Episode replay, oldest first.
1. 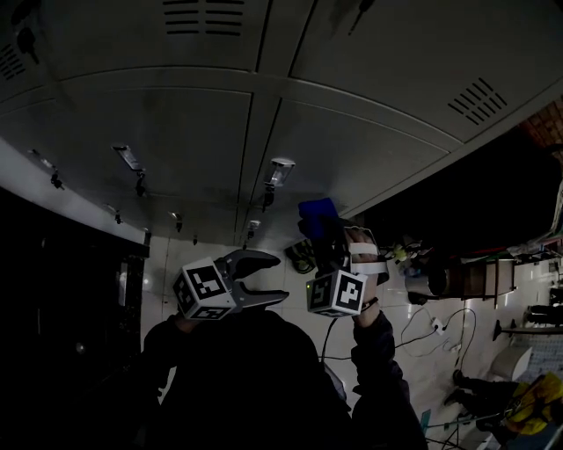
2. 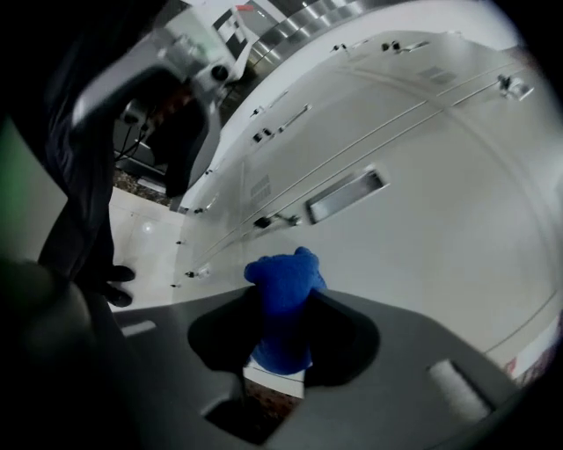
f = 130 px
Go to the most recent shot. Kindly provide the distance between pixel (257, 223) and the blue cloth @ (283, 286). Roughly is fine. 5 in
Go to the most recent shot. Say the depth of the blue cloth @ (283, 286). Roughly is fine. 3 in
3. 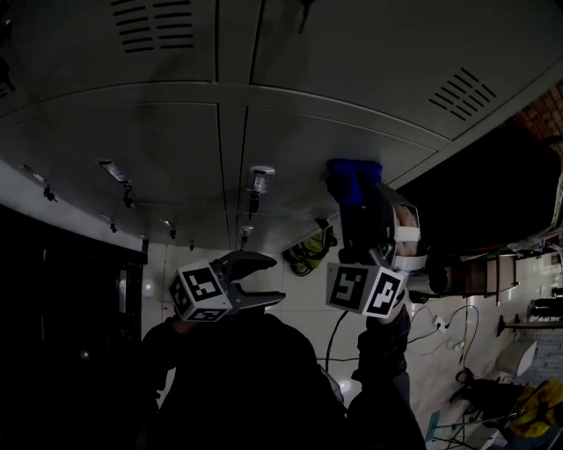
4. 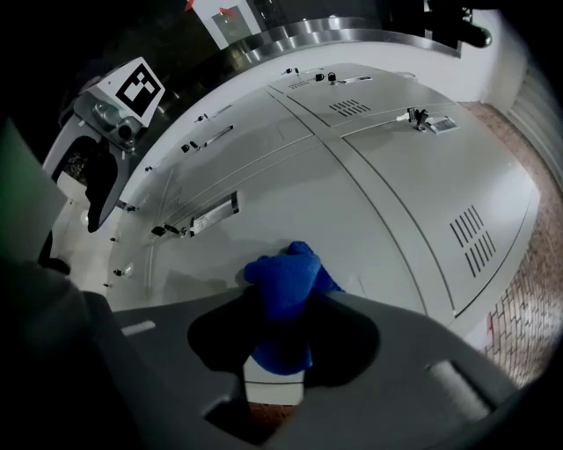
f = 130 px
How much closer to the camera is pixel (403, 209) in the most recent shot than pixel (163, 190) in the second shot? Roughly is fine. 34 in
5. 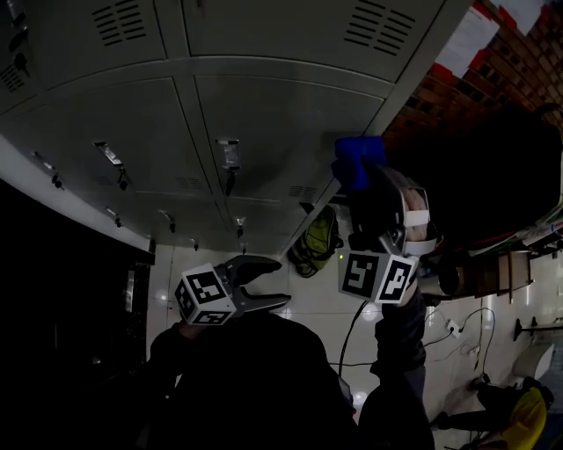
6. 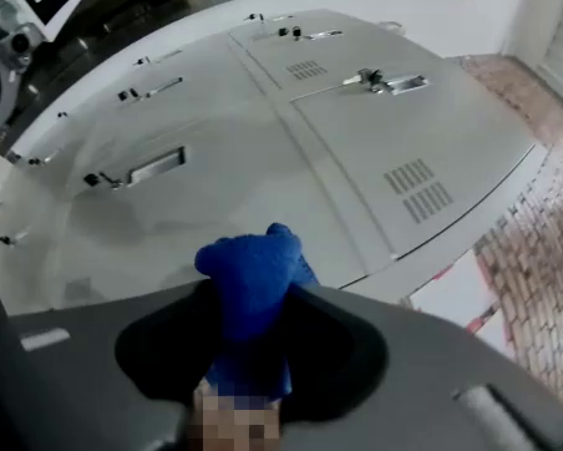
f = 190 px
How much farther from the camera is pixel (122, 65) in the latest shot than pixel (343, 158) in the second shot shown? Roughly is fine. 9 in
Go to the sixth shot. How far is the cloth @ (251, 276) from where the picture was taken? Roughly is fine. 3 in
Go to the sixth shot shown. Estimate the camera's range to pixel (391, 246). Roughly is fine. 7 in
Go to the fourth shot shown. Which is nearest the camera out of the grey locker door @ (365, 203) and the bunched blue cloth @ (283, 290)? The bunched blue cloth
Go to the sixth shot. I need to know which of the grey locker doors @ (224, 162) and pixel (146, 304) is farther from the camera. The grey locker doors @ (224, 162)
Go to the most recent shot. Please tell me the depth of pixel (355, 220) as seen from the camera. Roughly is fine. 7 in
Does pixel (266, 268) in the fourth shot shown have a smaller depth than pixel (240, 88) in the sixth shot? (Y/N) Y
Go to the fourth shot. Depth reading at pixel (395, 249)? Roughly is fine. 4 in
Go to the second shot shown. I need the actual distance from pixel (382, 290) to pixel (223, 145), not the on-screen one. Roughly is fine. 34 in
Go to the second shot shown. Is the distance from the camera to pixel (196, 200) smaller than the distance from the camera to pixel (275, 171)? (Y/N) N
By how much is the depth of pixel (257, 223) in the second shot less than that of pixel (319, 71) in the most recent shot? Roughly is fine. 3 in
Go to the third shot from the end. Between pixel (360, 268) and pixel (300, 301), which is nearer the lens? Pixel (300, 301)
